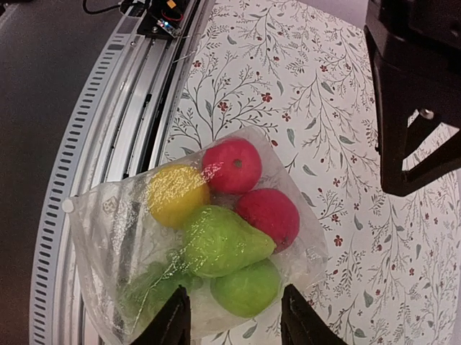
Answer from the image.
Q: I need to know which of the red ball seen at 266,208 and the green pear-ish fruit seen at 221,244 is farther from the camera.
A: The red ball.
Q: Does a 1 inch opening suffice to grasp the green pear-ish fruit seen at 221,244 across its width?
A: Nope.
